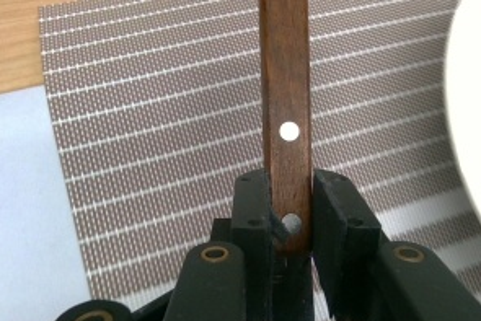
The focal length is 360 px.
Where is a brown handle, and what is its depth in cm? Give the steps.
Pixel: (284, 25)
Endpoints: (263, 127), (310, 126)
Size in the image = √((310 - 263)² + (127 - 126)²) = 47 px
Real size ≈ 1.3 cm
Depth = focal length · real size / size in the image = 360 · 1.3 / 47 = 10.0 cm
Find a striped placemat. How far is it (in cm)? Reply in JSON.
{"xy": [152, 61], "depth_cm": 16.0}
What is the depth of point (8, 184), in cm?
14.0
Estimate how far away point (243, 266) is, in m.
0.07
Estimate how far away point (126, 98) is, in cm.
15.4
